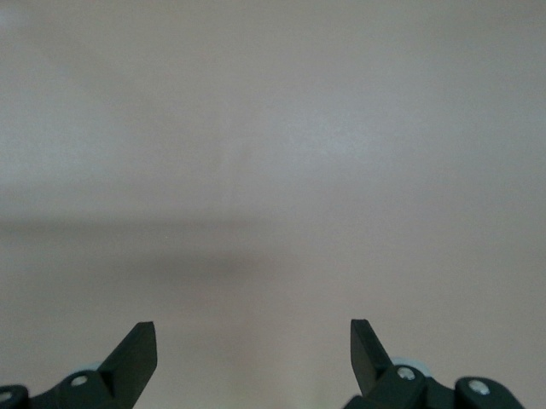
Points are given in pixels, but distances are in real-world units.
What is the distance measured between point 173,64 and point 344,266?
51.6 cm

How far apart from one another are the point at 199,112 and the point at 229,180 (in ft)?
0.47

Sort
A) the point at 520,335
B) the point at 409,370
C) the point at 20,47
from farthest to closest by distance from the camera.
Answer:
1. the point at 520,335
2. the point at 20,47
3. the point at 409,370

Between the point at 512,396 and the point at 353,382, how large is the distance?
2.241 ft

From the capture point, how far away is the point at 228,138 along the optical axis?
641mm

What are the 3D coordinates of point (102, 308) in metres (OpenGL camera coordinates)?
(-0.358, -0.212, -0.680)

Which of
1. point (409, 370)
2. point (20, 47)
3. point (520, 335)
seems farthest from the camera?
point (520, 335)

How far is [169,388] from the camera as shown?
0.70 metres

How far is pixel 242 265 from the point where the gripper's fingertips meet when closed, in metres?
0.51

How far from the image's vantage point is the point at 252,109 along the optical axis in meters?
0.64

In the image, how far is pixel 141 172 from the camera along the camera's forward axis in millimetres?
650

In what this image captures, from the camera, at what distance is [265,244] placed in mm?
662

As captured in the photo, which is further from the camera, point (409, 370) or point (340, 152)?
point (340, 152)

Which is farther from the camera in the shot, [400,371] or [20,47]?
[20,47]

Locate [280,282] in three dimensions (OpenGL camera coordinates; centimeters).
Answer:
(1.0, -15.5, -67.0)

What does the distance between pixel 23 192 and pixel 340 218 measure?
0.64m

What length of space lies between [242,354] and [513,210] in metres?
0.62

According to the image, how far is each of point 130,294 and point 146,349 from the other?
1.975 ft

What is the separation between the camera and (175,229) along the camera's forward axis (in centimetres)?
66.2

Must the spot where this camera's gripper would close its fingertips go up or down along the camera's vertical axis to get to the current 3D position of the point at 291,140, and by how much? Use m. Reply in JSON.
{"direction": "up", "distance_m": 0.187}

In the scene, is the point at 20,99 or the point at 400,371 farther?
the point at 20,99

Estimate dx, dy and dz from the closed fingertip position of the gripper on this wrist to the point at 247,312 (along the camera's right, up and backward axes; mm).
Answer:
(-45, -159, -513)

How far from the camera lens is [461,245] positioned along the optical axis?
2.151 feet

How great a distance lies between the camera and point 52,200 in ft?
2.16

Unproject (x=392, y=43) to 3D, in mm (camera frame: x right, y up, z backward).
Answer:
(222, 308, -618)

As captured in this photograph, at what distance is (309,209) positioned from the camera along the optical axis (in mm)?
654

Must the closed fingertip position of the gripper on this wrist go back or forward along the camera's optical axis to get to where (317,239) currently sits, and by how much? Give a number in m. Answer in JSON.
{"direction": "forward", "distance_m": 0.496}
